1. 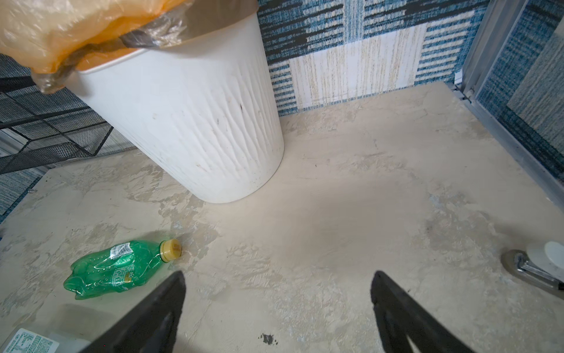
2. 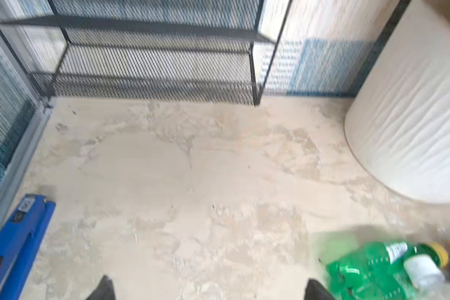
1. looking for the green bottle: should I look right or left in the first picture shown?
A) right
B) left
B)
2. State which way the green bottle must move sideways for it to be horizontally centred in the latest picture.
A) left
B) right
A)
